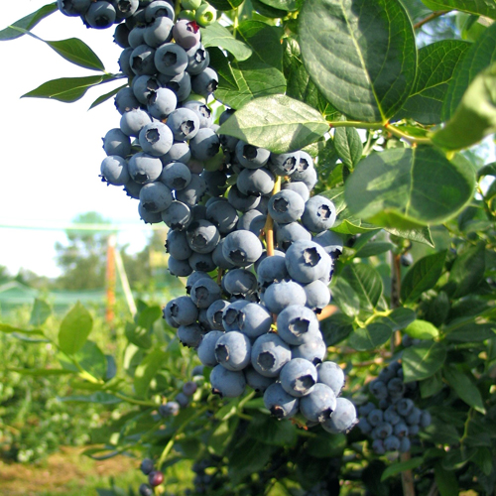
Query: Next: depth of the cluster of blueberries at (392, 412) minus depth of the green leaf at (409, 187). [mm]
Result: 246
Query: Okay, the blueberry at (269, 355) versus pixel (425, 93): which one's closer to the camera?
Result: blueberry at (269, 355)
Query: Range to pixel (152, 113)? [mm]
Result: 366
Query: How far from the camera would you say pixel (309, 38) is? [mm]
Result: 338
Query: How much is the distance from the green leaf at (409, 187) to pixel (163, 155)? [mm]
Result: 122
Query: How far from the camera would you say pixel (163, 155) is? [mm]
Result: 361
